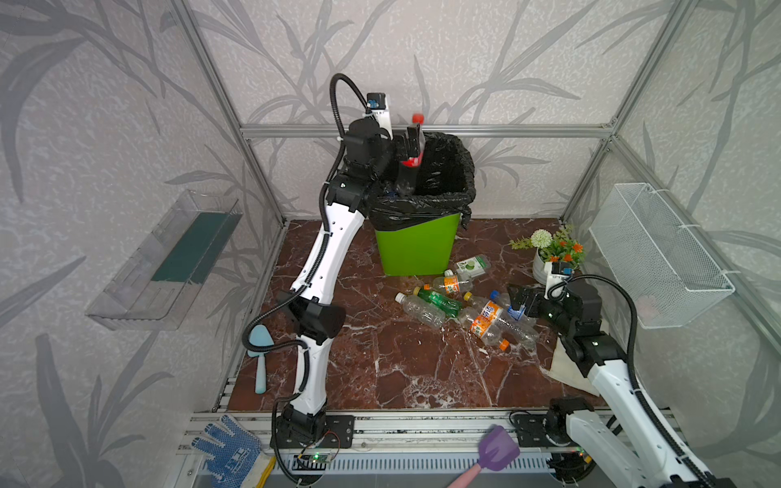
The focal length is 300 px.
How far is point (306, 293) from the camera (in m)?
0.518
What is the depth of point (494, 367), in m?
0.858
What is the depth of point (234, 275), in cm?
97.3
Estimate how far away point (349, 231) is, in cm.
55.5
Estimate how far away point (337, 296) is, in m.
1.010
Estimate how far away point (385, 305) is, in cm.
98.8
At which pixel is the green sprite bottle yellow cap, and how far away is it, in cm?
(451, 306), 91.5 cm
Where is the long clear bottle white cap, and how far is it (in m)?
(415, 306), 0.919 m
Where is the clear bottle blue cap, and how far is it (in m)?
(505, 316), 0.918 m
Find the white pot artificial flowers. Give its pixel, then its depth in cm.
(559, 247), 95.7 cm
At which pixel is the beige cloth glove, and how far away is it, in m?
(562, 364), 0.853 m
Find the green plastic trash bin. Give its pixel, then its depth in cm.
(426, 253), 99.7 cm
